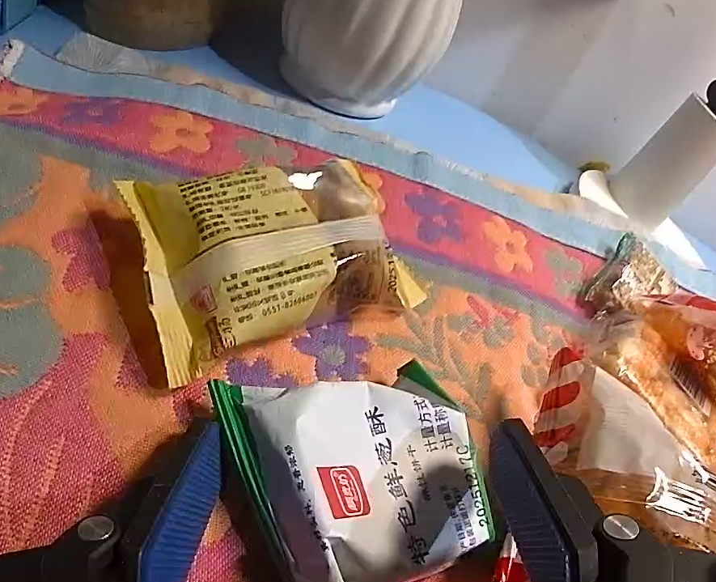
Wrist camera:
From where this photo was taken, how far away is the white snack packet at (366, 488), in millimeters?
110
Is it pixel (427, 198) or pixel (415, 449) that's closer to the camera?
pixel (415, 449)
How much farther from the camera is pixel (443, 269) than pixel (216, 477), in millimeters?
89
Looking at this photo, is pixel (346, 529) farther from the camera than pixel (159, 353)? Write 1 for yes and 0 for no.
0
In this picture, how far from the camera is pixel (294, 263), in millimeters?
138
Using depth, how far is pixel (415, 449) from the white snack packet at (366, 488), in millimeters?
19
